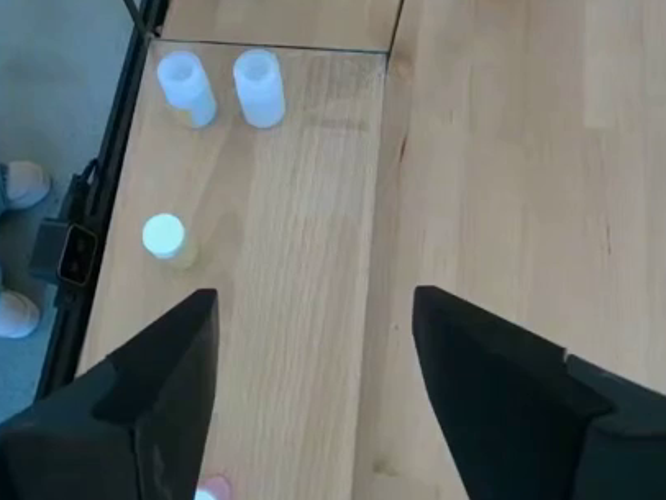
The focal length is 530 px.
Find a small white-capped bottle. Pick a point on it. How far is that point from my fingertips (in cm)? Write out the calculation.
Where the fingertips would meet: pixel (319, 310), depth ≈ 10.9 cm
Small white-capped bottle: pixel (181, 72), depth ≈ 36.5 cm
Forward = object depth − fingertip depth = 36.5 − 10.9 = 25.6 cm
Right of the fingertips ≈ -7.1 cm
Down from the fingertips ≈ -12.0 cm
Distance = √(forward² + right² + down²) = √(25.6² + (-7.1)² + (-12.0)²) = 29.2 cm
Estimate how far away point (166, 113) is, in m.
0.425
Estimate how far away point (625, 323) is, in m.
0.391
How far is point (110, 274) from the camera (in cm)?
39.2
